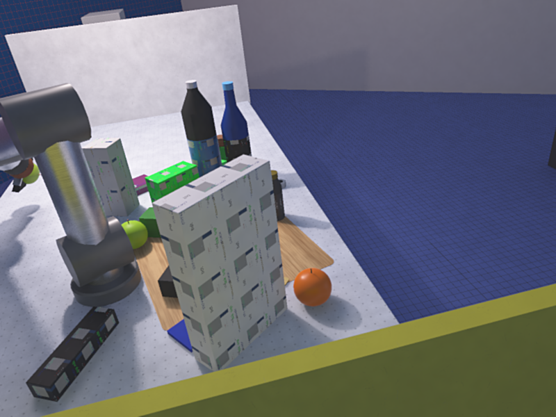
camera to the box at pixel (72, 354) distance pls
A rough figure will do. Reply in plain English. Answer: The depth at the box at pixel (72, 354) is 736 mm.
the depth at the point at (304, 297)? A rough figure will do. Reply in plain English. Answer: The point at (304, 297) is at a depth of 801 mm.
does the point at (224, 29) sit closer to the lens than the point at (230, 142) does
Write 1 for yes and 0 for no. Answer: 0
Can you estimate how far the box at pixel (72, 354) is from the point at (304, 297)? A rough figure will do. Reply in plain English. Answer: The segment joining the point at (304, 297) and the box at pixel (72, 354) has a length of 406 mm.
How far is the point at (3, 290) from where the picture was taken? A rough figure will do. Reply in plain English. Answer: From where the picture was taken, the point at (3, 290) is about 979 mm away.
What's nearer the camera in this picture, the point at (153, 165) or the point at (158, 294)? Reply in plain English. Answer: In the comparison between the point at (153, 165) and the point at (158, 294), the closer to the camera is the point at (158, 294).
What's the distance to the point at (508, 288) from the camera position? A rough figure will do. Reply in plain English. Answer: The camera is separated from the point at (508, 288) by 1680 mm.
